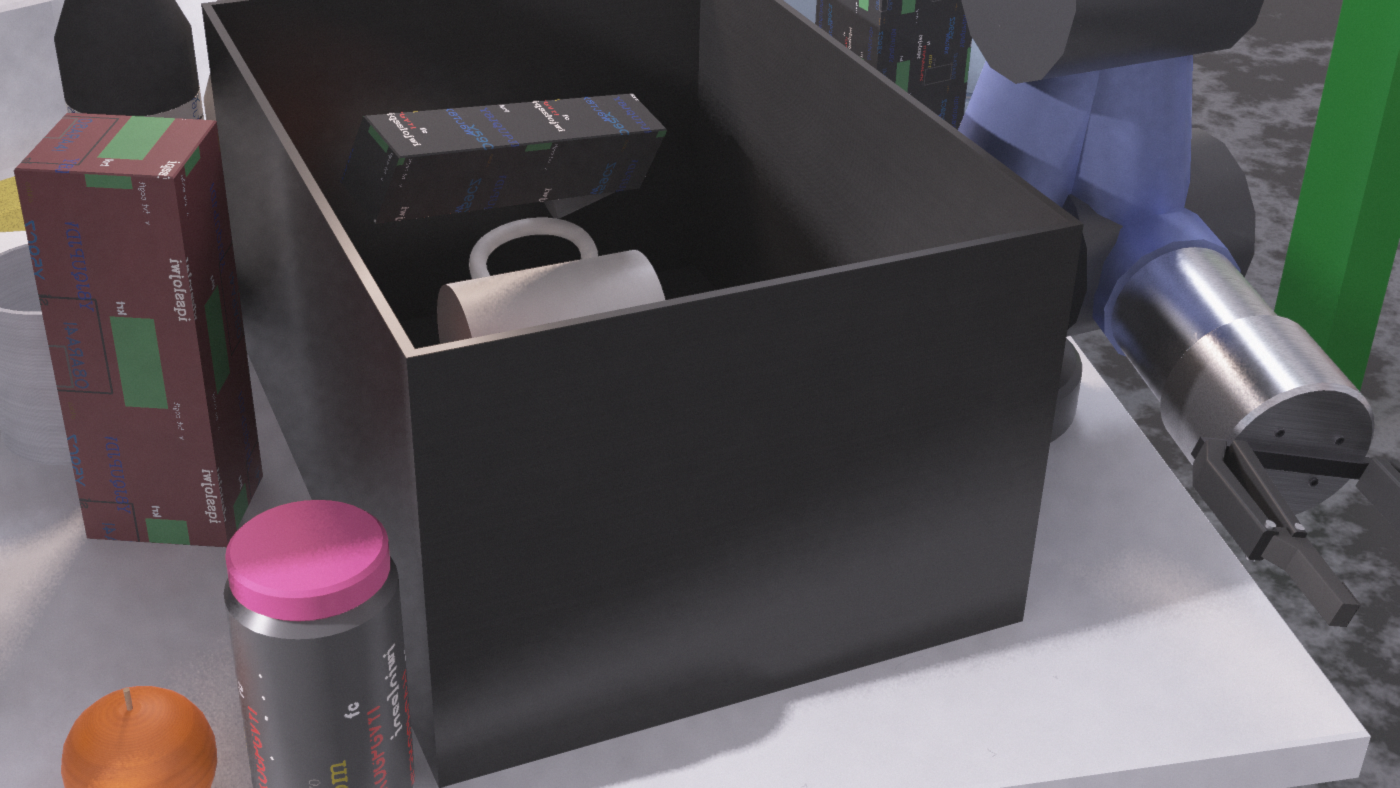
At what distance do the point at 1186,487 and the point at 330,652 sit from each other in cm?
151.8

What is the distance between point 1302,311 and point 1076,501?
1.266m

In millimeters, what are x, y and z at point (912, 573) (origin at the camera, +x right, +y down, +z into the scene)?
(99, 84, 839)

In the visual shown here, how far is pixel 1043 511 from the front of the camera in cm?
96.9

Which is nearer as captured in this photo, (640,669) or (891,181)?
(640,669)

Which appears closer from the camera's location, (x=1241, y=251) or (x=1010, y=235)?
(x=1010, y=235)

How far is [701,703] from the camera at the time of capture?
82.5cm

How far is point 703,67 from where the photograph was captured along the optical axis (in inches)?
43.66

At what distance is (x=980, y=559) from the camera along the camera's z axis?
0.854 metres

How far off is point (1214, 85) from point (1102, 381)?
214.0 centimetres

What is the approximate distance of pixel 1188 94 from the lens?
890mm

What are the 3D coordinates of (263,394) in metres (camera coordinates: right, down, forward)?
(-0.255, 0.000, 1.050)

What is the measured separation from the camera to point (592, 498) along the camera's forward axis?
73.7 centimetres

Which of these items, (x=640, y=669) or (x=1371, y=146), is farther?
(x=1371, y=146)

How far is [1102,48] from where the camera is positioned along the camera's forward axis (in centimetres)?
81.3

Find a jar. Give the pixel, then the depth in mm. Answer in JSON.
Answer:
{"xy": [319, 649], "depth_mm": 695}

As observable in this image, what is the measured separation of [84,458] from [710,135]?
43.1 centimetres

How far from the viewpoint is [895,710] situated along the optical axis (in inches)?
32.79
